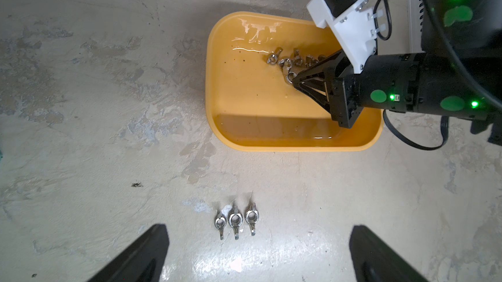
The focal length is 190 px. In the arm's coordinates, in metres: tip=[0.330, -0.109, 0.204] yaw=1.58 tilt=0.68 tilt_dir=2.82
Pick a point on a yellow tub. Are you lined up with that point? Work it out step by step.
Yellow tub: at (261, 116)
Spot straight below the gripper: (228, 186)
Error right in the image ≈ 0.046 m
Error up in the image ≈ 0.096 m
Image right, in the arm's axes = (cos(yaw), sin(yaw)) = (cos(1.58), sin(1.58)) = (-0.009, 1.000)
Image up, in the arm's axes = (-sin(yaw), cos(yaw)) = (-1.000, -0.009)
Move = error right × image right + error up × image up = 0.046 × (-0.009, 1.000) + 0.096 × (-1.000, -0.009) = (-0.096, 0.045) m
Goal = tip + move = (0.330, -0.109) + (-0.096, 0.045) = (0.234, -0.064) m
Length of the move = √((-0.096)² + 0.045²) = 0.106 m
Lined up (within 0.02 m)? 0.106 ≥ 0.02, so no
